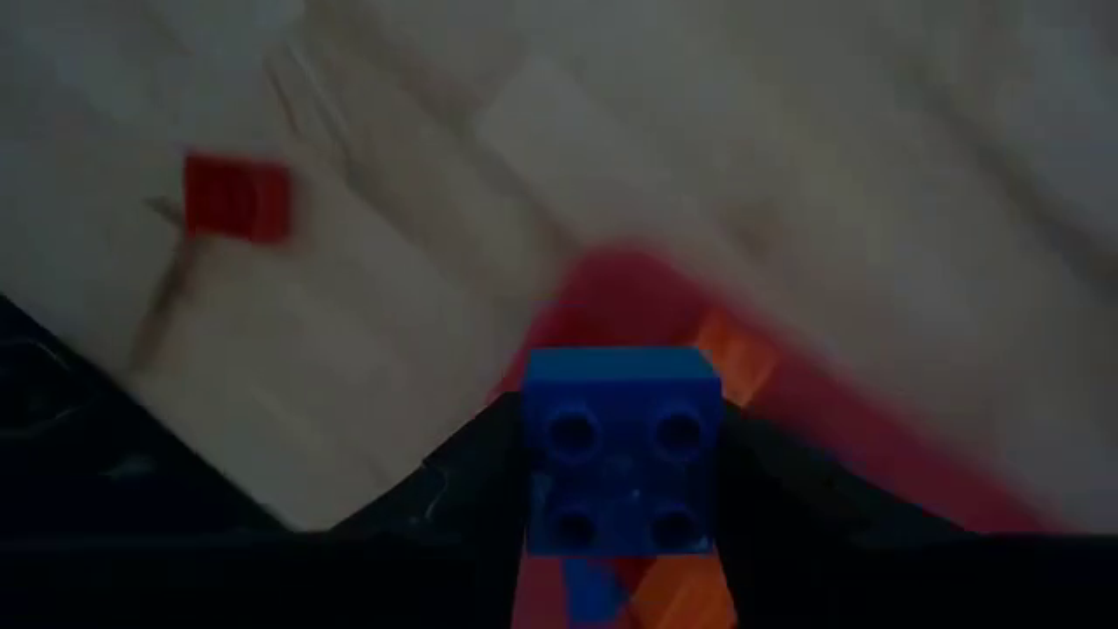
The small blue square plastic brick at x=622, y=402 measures 29 millimeters across.
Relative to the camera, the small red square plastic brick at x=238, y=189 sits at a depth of 220 millimeters.
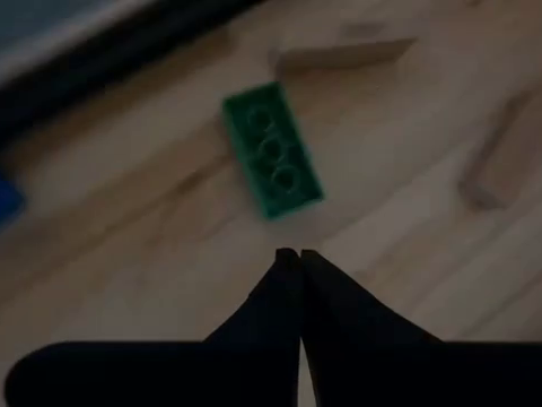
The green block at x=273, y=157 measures 31 millimeters across.
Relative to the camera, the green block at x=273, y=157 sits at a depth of 180 millimeters.
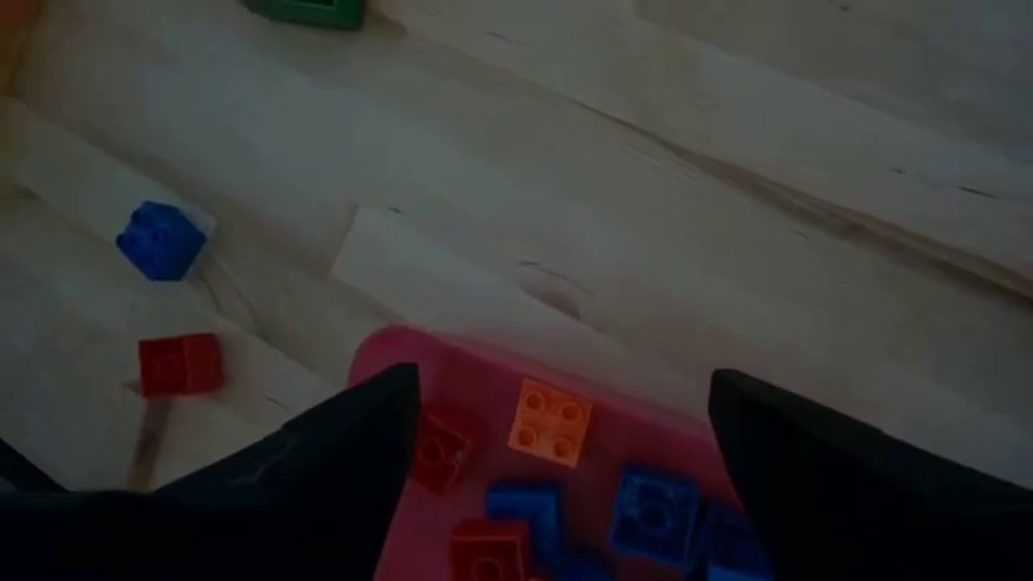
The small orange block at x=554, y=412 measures 31 millimeters across.
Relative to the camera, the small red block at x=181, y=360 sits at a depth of 275 millimeters.
